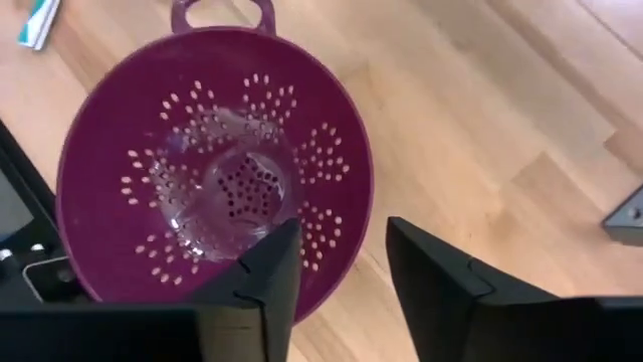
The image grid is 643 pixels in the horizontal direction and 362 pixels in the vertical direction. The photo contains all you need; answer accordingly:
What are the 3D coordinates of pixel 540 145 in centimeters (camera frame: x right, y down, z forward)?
(14.2, -2.3, 21.0)

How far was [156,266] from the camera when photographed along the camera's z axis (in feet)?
0.65

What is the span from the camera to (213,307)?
1.51 inches

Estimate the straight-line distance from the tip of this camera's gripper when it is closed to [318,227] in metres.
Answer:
0.10

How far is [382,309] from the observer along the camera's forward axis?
20.6cm

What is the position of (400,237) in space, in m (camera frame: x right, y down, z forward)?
(0.022, 0.016, 0.092)

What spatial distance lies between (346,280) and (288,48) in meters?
0.14

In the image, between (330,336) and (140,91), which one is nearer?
(140,91)

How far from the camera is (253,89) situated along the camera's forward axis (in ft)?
0.66

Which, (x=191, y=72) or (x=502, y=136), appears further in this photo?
(x=502, y=136)

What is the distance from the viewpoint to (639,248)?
0.654ft

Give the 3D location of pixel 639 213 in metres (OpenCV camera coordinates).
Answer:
(0.188, 0.020, 0.191)

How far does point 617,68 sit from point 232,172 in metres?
0.26

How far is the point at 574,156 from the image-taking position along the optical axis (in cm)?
20.8

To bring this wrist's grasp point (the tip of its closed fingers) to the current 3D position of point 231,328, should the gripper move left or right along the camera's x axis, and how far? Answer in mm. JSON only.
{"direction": "left", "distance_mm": 23}

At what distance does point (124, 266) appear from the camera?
184 millimetres

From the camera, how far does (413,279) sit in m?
0.08

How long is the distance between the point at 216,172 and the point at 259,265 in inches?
6.18

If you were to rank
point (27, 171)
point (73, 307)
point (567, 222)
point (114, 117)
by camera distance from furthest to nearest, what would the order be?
point (27, 171), point (567, 222), point (114, 117), point (73, 307)

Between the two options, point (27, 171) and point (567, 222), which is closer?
point (567, 222)

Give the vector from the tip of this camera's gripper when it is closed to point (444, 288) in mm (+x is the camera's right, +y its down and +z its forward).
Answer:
(15, 4, -41)

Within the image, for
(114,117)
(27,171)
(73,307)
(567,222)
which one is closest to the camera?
(73,307)

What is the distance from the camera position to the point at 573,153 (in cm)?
20.8

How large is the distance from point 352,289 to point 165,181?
0.450 feet

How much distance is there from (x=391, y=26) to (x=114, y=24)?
201mm

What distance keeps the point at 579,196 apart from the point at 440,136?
94mm

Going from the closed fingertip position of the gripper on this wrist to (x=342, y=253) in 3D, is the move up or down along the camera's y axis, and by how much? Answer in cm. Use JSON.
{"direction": "down", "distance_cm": 2.4}
